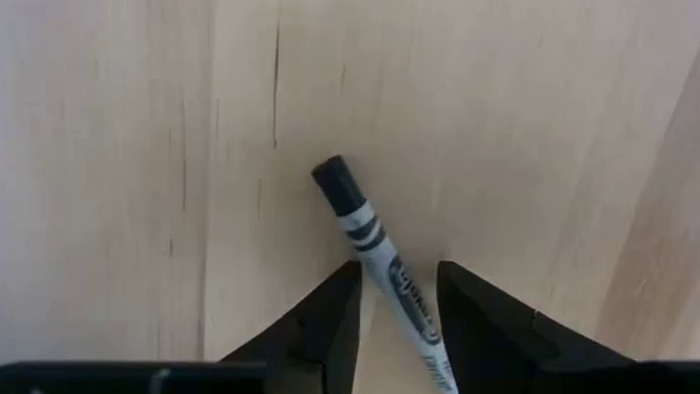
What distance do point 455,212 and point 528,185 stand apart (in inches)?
0.70

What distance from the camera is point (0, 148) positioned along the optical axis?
0.086 meters

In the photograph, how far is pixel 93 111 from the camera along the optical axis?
0.276 ft

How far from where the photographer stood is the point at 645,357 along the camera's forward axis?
111 mm

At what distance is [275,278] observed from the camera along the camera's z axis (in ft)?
0.316

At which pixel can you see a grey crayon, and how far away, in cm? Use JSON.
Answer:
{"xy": [385, 269], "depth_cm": 9.7}

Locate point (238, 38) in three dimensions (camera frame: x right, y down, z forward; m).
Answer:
(-0.022, -0.031, 0.081)

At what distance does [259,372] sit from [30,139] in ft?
0.267

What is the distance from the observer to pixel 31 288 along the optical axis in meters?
0.094

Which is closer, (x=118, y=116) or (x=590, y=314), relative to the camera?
(x=118, y=116)

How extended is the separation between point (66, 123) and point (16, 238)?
0.095 ft

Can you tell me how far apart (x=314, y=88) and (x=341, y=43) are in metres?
0.010

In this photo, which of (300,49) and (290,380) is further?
(300,49)

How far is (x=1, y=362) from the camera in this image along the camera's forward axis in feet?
0.332

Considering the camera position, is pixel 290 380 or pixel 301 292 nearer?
pixel 290 380

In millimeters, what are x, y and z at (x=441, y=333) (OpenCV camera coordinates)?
(24, 36, 105)

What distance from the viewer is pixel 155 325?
9.9 centimetres

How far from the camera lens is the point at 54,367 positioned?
0.116 ft
